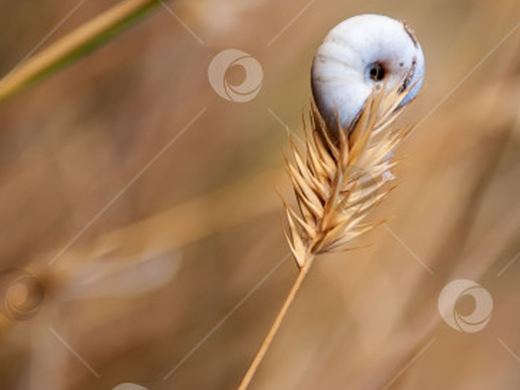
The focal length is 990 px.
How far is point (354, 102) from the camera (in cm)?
11.7
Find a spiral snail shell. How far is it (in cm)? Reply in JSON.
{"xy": [364, 66], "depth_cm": 11.9}
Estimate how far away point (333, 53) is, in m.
0.12
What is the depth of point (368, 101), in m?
0.11
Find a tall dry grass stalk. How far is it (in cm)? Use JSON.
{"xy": [313, 230], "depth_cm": 11.3}
